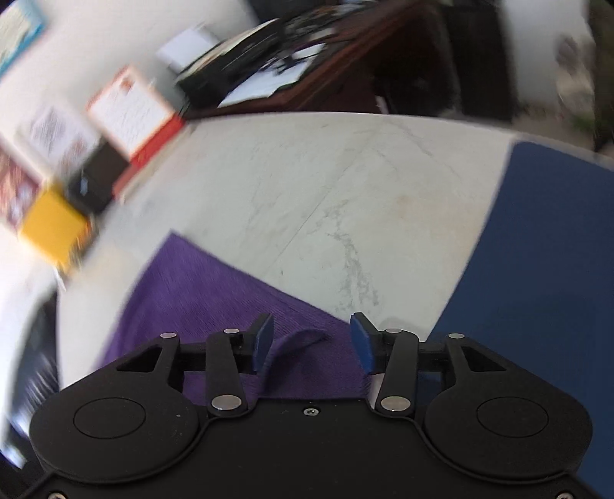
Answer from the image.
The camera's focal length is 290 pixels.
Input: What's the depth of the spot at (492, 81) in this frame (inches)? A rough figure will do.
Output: about 40 inches
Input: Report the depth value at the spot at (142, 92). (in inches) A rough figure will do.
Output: about 20 inches
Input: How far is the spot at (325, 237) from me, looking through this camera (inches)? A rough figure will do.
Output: about 10 inches
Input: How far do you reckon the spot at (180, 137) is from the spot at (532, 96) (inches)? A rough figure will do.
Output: about 61 inches
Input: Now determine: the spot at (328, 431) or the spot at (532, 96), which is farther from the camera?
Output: the spot at (532, 96)
